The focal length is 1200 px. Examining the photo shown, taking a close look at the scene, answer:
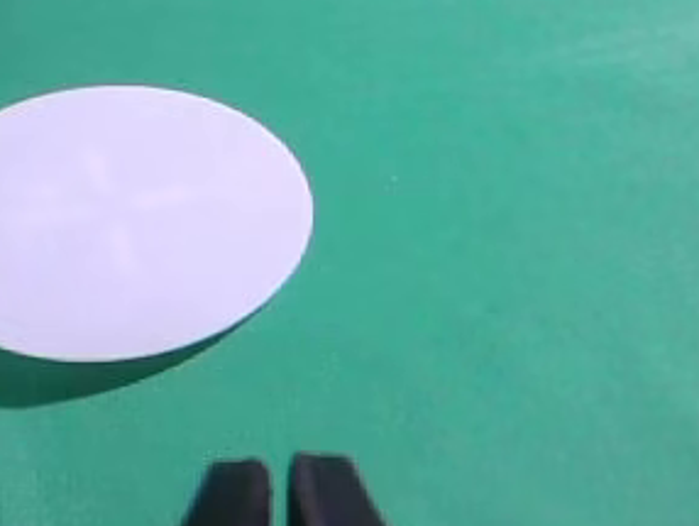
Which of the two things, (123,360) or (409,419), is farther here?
(123,360)

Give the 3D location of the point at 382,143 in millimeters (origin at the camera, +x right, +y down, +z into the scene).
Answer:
(10, -37, 370)

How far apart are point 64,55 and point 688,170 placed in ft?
0.71

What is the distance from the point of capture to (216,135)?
369 mm

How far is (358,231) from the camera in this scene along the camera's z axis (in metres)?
0.34

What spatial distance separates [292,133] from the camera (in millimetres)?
377

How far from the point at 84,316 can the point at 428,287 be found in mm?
92

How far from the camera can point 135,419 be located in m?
0.29

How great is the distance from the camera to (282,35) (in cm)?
42.2

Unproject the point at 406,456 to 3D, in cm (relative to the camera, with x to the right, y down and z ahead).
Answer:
(1.3, 4.4, 28.0)

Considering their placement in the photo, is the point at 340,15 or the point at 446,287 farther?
the point at 340,15

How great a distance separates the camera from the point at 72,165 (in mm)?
361

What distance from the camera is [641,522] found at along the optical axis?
0.861 ft

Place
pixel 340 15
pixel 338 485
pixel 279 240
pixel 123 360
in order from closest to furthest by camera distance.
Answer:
1. pixel 338 485
2. pixel 123 360
3. pixel 279 240
4. pixel 340 15

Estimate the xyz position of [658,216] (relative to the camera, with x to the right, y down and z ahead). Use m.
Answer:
(0.083, -0.013, 0.333)

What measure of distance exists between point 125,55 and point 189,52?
2.3cm

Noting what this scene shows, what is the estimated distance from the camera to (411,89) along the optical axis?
38.9 cm

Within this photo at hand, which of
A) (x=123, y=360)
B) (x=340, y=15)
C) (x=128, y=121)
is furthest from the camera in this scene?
(x=340, y=15)

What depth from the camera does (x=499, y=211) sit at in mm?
341

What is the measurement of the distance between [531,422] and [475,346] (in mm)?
27

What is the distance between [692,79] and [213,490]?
0.30 meters

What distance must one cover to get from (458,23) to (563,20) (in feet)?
0.12

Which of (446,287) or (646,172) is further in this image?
(646,172)
